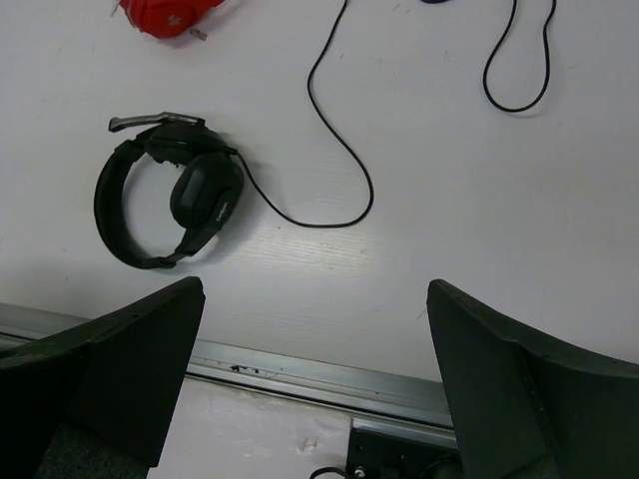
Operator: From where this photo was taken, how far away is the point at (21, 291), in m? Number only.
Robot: 0.530
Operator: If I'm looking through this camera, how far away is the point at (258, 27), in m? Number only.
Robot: 0.487
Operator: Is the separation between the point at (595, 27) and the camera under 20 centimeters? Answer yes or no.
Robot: no
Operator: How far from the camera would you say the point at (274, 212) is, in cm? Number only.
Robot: 44.5
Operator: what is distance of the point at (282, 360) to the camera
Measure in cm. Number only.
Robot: 42.0
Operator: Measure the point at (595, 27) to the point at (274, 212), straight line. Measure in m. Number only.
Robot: 0.375
